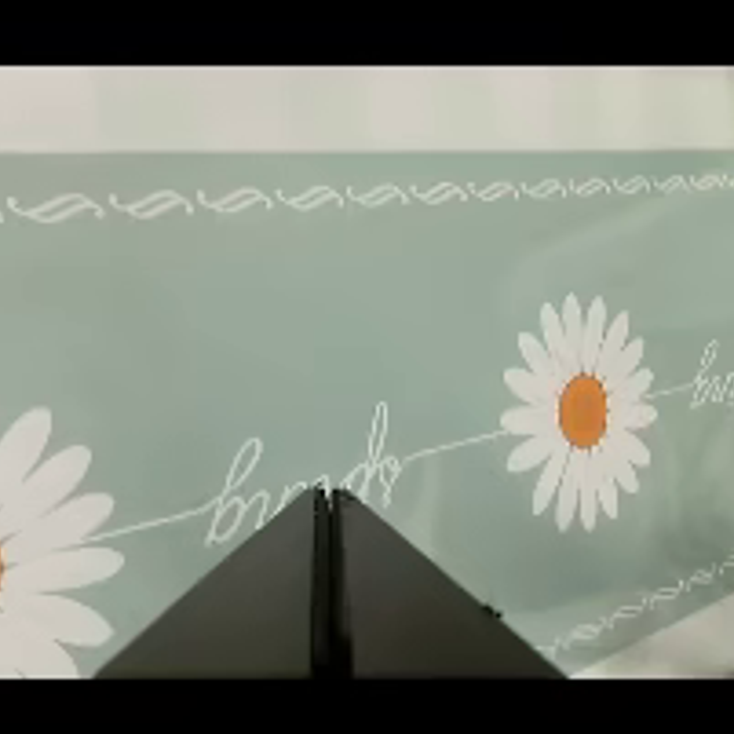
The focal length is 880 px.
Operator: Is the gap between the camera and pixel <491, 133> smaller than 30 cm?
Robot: No.
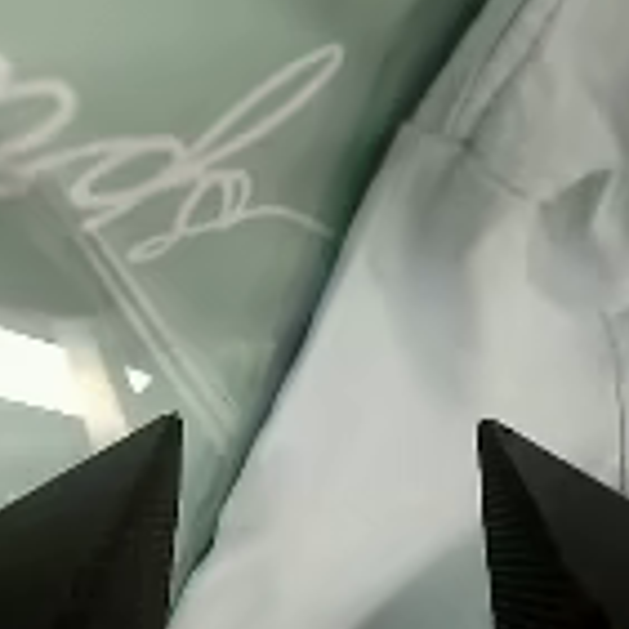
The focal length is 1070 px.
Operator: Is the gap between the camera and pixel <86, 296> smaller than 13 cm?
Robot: No.
